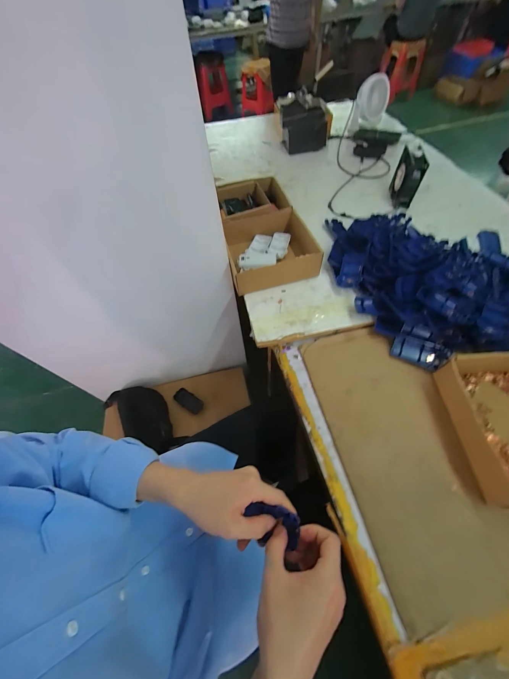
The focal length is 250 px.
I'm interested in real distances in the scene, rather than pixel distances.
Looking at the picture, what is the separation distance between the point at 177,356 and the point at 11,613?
2.082 feet

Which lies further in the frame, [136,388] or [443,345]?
[136,388]

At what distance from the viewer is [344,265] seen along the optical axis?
23.34 inches

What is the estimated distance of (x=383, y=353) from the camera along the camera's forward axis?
50.8 cm

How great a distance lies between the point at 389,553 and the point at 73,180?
70.1 centimetres

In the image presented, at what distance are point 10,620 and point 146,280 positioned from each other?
519 mm

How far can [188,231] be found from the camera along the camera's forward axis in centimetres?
50.3

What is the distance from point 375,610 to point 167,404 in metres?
0.734

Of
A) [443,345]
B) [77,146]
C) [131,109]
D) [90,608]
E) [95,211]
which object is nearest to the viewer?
[90,608]

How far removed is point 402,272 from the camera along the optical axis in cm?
49.3

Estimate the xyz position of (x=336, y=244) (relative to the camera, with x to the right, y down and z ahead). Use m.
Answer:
(0.203, -0.232, 0.623)

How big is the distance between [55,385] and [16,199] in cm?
124.3

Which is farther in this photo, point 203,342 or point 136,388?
point 136,388

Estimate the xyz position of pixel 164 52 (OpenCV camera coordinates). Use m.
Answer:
(-0.076, -0.243, 0.212)

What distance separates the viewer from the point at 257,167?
946 millimetres

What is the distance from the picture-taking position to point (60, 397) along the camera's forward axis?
1299 mm

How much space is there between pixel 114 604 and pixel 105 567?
0.036 meters

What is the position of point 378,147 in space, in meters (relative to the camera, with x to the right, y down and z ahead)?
(0.425, -0.658, 0.871)

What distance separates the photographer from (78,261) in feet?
1.621

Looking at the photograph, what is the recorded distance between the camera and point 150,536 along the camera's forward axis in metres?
0.385

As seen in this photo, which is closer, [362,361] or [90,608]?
[90,608]

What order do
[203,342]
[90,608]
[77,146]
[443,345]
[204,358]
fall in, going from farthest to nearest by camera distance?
1. [204,358]
2. [203,342]
3. [443,345]
4. [77,146]
5. [90,608]

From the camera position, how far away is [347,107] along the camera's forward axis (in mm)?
1130
